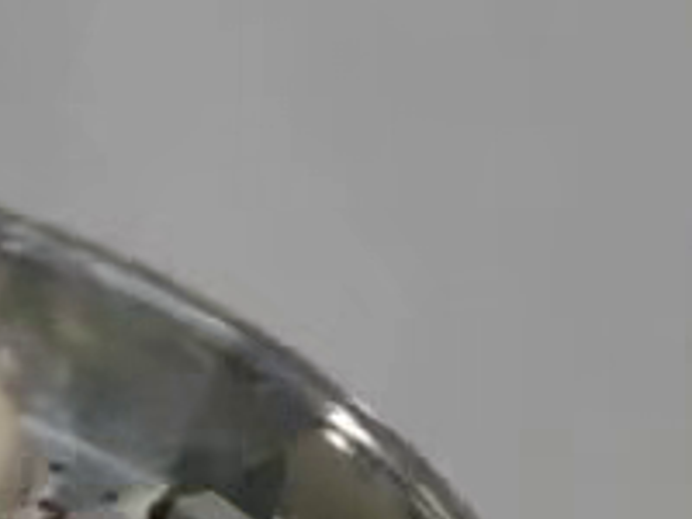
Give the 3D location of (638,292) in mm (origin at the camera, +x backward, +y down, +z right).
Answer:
(-565, 16, 148)

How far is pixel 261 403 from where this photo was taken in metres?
0.43

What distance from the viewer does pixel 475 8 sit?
62.9cm

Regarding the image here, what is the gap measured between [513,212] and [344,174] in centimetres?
11.5

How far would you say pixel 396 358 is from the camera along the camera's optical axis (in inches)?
25.44

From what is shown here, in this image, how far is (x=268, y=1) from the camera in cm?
71.8

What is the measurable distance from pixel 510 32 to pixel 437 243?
4.85 inches

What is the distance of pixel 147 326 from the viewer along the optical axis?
435 mm

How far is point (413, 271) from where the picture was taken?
2.111ft

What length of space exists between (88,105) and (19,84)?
7.9 cm

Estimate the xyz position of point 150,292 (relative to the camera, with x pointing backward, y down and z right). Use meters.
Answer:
(-0.436, 0.012, -0.071)

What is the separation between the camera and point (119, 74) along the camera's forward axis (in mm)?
792

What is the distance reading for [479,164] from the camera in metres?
0.62

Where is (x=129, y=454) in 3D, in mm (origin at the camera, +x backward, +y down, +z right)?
(-435, 71, -78)

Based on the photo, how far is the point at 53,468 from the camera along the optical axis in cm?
42.1
